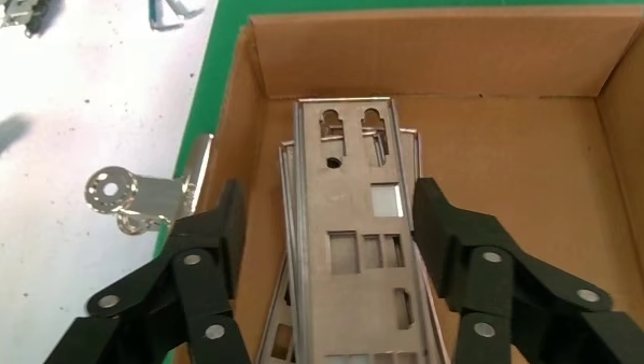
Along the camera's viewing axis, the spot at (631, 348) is 9.3 cm out.
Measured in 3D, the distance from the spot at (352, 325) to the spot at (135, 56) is 35.4 cm.
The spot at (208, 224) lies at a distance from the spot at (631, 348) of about 10.4 cm.
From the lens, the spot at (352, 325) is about 17.2 cm away.
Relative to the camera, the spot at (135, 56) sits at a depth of 42.3 cm.
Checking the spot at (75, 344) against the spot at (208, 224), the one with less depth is the spot at (75, 344).
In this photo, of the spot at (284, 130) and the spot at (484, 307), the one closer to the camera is the spot at (484, 307).
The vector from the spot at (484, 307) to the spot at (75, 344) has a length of 8.5 cm.
